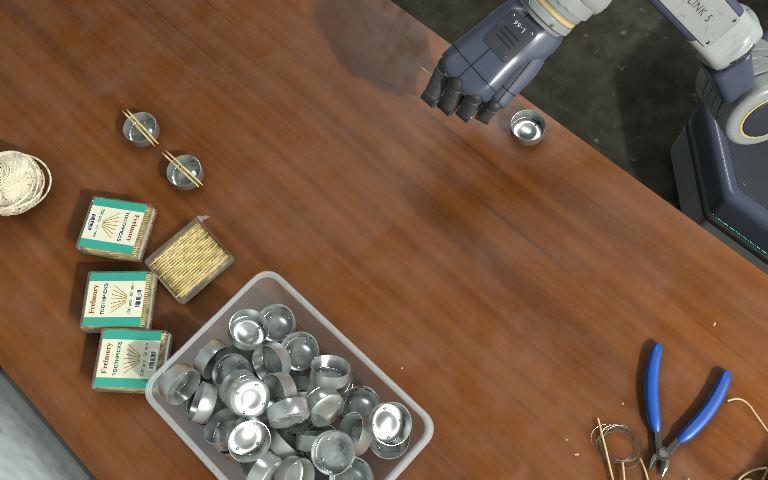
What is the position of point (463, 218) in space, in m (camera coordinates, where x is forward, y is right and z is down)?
(0.786, 0.085, -0.023)

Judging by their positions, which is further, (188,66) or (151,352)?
(188,66)

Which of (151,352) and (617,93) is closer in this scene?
(151,352)

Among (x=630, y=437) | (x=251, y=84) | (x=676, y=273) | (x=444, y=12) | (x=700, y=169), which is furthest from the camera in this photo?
(x=444, y=12)

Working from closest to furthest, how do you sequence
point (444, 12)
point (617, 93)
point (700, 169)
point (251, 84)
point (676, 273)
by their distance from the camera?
point (676, 273) → point (251, 84) → point (700, 169) → point (617, 93) → point (444, 12)

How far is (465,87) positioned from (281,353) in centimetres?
30.5

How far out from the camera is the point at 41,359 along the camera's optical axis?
2.499ft

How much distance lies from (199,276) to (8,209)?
0.222m

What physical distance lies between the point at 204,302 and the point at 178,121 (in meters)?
0.224

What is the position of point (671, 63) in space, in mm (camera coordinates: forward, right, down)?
(1696, 663, -407)

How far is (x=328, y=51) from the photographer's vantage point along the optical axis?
2.868ft

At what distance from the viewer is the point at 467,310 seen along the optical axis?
0.750 m

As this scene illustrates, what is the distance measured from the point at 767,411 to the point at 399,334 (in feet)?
1.169

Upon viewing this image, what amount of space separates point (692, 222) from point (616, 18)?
1.131 metres

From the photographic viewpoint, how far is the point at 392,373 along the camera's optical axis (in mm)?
732

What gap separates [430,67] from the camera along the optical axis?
2.810ft

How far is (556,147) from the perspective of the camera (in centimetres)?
80.9

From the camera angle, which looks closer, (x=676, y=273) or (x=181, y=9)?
(x=676, y=273)

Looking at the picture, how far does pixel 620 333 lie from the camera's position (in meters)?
0.731

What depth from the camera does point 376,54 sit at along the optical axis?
0.868 m

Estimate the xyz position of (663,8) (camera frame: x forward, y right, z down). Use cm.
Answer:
(68.2, 25.9, -21.4)

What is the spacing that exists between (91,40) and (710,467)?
0.833 metres

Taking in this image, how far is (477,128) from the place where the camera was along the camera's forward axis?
2.702ft
